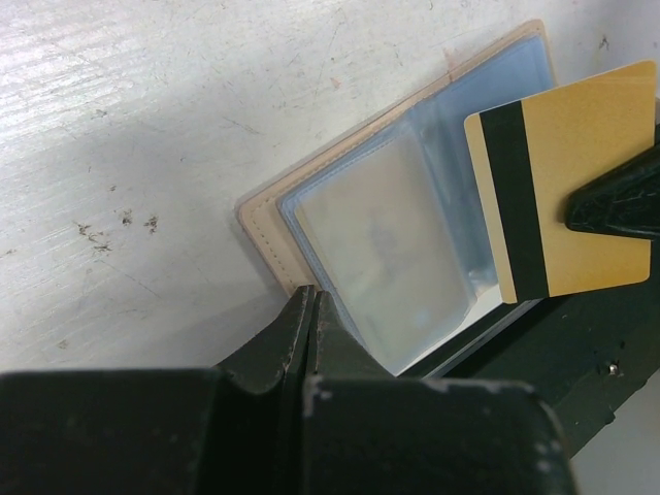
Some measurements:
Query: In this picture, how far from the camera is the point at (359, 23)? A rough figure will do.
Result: 142 millimeters
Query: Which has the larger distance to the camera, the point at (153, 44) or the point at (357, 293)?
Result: the point at (357, 293)
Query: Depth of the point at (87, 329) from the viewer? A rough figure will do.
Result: 126 millimeters
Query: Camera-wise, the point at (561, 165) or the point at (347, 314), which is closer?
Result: the point at (561, 165)
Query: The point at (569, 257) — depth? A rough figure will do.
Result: 152 millimeters
